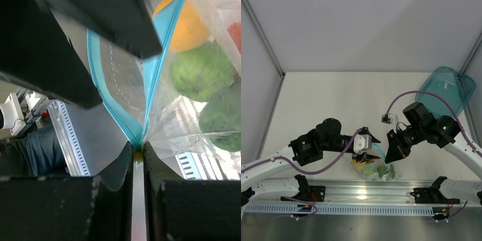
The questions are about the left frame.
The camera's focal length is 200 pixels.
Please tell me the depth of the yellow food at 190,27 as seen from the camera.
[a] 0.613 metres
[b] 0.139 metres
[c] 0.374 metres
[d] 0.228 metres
[d] 0.228 metres
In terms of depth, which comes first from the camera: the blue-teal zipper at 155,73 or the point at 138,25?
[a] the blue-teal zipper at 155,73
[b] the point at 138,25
[b] the point at 138,25
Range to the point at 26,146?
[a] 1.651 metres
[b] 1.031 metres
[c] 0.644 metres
[b] 1.031 metres
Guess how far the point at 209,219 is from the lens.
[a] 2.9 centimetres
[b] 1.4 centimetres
[a] 2.9 centimetres
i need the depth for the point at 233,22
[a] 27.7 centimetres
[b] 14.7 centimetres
[a] 27.7 centimetres
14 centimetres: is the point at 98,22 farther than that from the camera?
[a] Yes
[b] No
[b] No
